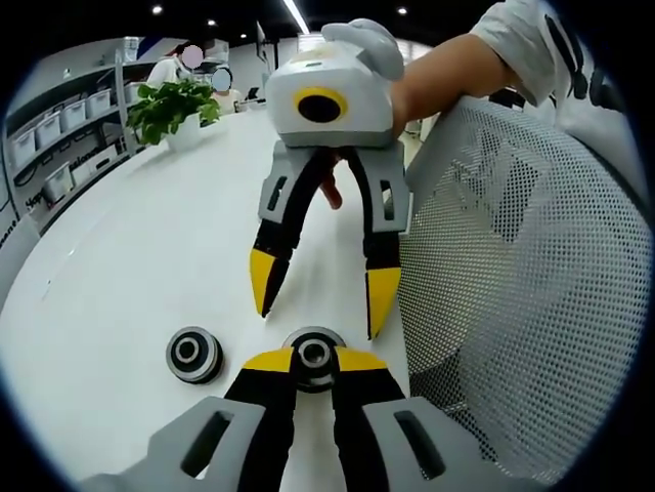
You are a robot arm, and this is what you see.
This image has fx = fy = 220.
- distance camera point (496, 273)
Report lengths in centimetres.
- Roughly 12.2 centimetres.
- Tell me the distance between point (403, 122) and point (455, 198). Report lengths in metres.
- roughly 0.088 metres
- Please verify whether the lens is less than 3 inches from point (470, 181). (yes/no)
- No
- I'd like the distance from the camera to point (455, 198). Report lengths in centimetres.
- It's 17.9 centimetres away.
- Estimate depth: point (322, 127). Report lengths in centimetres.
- That's 11.5 centimetres.
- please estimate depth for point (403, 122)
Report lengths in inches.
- About 6.6 inches.
